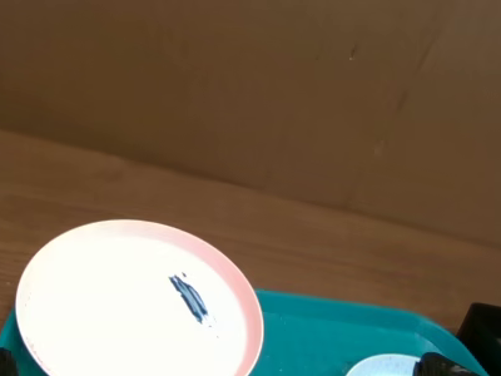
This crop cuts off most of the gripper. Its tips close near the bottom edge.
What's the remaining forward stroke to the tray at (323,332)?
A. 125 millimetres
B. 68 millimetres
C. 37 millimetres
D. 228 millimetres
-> D
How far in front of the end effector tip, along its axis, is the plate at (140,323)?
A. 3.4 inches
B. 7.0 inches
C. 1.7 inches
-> B
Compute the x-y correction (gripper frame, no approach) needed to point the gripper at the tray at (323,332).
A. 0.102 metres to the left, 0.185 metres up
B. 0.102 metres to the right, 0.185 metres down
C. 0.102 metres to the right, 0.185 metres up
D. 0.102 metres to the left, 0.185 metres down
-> B
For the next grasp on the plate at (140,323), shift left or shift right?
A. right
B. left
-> B
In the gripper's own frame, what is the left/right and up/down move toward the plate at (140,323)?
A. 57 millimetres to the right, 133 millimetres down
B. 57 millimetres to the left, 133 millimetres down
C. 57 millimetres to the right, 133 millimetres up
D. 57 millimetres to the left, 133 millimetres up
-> B
